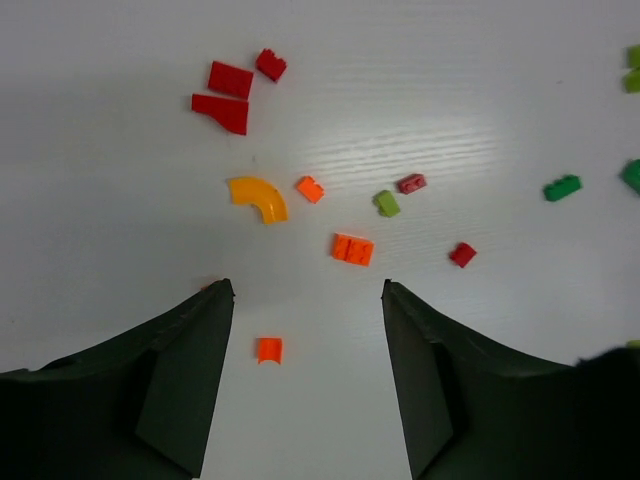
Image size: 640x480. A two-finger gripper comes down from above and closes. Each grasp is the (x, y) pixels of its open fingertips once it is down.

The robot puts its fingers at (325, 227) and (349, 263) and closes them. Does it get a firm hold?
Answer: No

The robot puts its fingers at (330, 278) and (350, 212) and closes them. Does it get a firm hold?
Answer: Yes

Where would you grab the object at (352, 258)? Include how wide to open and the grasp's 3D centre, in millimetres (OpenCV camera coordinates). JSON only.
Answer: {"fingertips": [[345, 275], [356, 220]], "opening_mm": 39, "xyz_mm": [19, 5, 267]}

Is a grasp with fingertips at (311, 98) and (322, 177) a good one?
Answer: No

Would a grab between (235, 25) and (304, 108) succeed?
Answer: Yes

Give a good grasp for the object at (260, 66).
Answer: [[265, 24], [277, 110]]

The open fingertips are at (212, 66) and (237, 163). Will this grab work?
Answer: No

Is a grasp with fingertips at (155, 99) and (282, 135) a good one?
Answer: Yes

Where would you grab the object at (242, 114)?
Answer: [[176, 107], [265, 121]]

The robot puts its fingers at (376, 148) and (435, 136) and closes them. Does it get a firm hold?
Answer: No

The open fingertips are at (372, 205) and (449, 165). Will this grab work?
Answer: Yes

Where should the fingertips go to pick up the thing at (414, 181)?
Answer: [[401, 162], [419, 203]]

